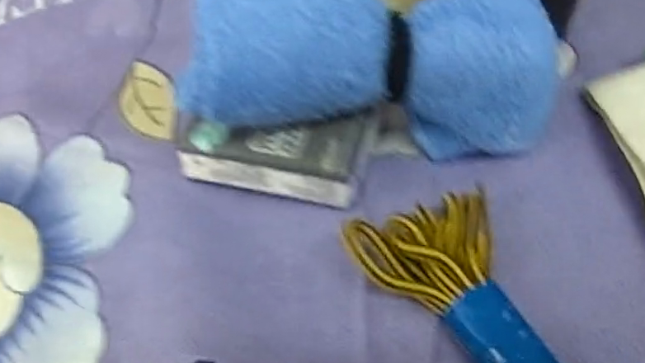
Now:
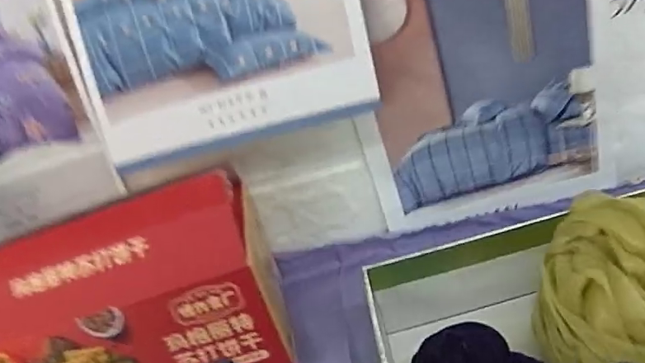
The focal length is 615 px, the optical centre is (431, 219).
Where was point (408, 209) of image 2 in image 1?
out of view
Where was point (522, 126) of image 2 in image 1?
out of view
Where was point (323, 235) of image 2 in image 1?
out of view
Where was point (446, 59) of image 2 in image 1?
out of view
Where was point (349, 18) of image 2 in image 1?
out of view
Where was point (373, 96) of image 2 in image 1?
out of view
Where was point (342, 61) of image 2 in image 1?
out of view
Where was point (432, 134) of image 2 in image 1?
out of view
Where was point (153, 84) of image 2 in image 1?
out of view
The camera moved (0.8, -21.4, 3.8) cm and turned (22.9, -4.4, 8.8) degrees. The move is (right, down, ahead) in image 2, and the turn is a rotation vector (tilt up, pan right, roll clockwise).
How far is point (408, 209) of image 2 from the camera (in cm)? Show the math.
Match in image 1: out of view, so can't triangulate
Depth ≈ 52.4 cm
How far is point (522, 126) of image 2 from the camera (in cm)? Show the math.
Match in image 1: out of view, so can't triangulate
Depth ≈ 49.1 cm
